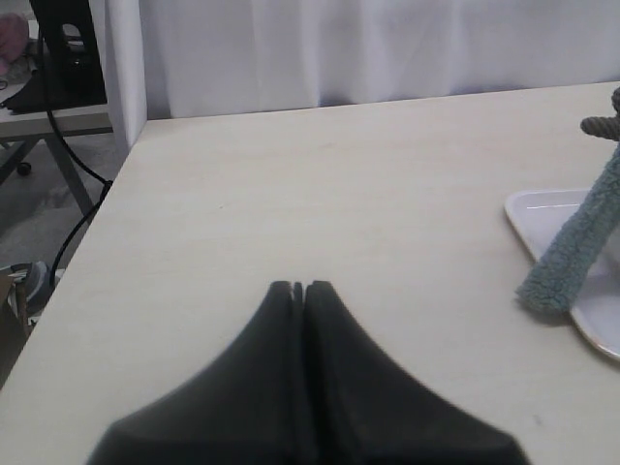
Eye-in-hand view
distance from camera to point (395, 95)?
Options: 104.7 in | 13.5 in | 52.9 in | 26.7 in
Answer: 26.7 in
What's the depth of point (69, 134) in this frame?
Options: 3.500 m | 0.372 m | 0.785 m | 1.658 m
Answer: 0.785 m
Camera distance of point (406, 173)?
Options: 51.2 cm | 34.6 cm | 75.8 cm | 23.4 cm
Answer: 51.2 cm
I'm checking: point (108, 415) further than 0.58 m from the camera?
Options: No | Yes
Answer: No
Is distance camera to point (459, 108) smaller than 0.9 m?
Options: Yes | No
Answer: Yes
